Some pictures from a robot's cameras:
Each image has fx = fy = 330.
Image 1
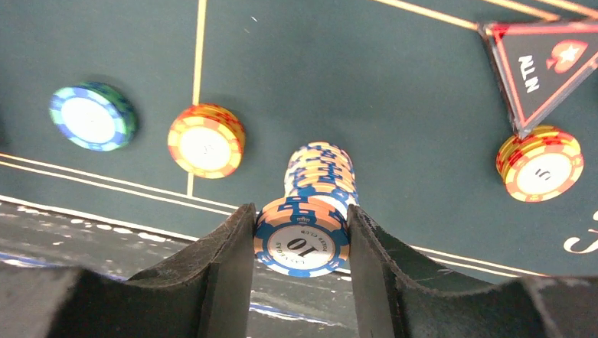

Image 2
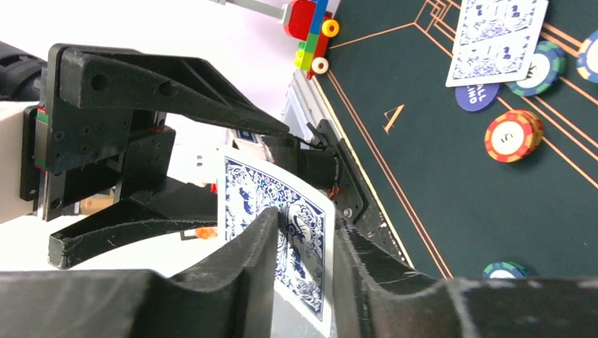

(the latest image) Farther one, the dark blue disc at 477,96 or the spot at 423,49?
spot at 423,49
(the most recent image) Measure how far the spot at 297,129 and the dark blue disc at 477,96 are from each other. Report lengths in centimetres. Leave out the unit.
42.3
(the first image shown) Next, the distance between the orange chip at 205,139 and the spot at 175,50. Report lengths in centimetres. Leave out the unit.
4.9
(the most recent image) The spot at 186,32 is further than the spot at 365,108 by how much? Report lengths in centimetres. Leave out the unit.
13.4
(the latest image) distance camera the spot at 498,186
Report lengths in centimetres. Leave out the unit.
28.8
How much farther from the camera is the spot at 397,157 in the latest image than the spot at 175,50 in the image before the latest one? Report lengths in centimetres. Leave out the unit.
23.4
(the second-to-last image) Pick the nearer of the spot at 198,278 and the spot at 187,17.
spot at 198,278
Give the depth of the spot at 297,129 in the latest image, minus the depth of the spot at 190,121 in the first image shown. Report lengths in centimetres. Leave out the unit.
51.6
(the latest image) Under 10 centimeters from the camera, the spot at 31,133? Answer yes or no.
no
